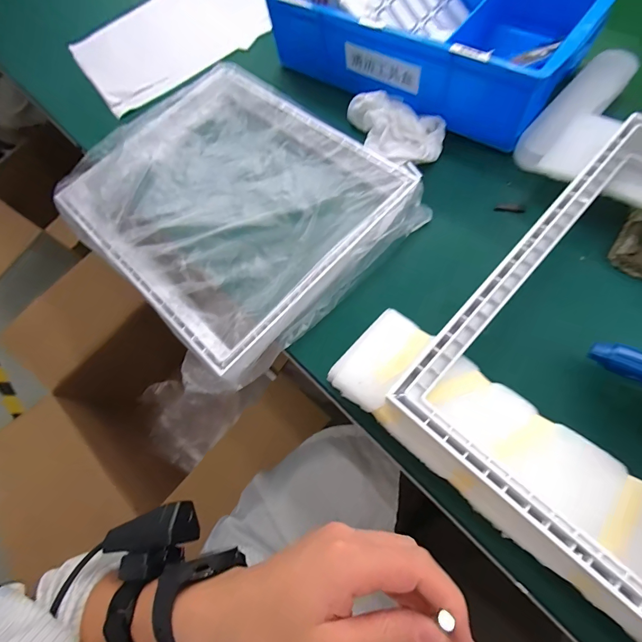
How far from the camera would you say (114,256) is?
0.38 meters

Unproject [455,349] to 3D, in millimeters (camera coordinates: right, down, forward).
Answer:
(102, 22, 273)

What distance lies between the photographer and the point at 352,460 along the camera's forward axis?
43.2 cm

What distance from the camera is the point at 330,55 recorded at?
1.388 ft

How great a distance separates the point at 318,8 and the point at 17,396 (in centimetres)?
163.0

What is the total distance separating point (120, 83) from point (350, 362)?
55.4 centimetres

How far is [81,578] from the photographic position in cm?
29.0

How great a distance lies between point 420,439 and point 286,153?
1.092 ft

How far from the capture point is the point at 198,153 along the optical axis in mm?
428

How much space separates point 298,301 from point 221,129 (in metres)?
0.27

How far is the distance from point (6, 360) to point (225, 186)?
1349 millimetres

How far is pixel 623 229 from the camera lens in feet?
1.08

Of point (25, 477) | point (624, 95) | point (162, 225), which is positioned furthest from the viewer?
point (25, 477)

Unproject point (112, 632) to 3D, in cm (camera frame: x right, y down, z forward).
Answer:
(-14.3, 21.3, 24.4)

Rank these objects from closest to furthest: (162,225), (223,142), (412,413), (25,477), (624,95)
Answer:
1. (412,413)
2. (162,225)
3. (223,142)
4. (624,95)
5. (25,477)

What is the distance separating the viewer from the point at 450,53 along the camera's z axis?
33.7 cm

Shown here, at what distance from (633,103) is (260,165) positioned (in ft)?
2.25

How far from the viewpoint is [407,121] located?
395mm

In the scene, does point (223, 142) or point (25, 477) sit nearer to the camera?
point (223, 142)

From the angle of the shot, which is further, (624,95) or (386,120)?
(624,95)

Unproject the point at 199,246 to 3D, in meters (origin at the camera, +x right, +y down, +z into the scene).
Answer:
(-0.127, -0.078, 0.371)

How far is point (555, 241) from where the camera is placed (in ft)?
0.94
